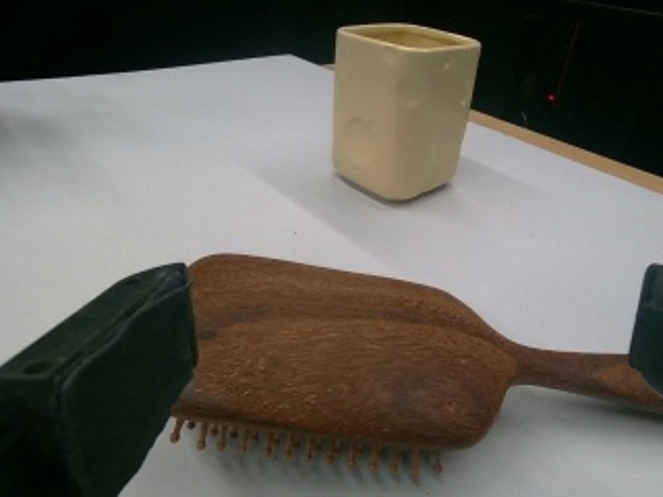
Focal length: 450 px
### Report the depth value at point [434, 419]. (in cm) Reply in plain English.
The distance from the camera to point [434, 419] is 14.7 centimetres.

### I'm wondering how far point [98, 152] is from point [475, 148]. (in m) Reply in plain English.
The distance from point [475, 148] to point [98, 152] is 0.338 metres.

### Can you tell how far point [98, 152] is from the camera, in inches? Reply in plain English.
The range from the camera to point [98, 152] is 15.3 inches.

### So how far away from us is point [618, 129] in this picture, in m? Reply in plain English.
From the viewpoint of this photo, point [618, 129] is 1.451 metres away.

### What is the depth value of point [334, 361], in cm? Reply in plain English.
From the viewpoint of this photo, point [334, 361] is 15.6 centimetres away.

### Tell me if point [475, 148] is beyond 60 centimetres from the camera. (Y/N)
N

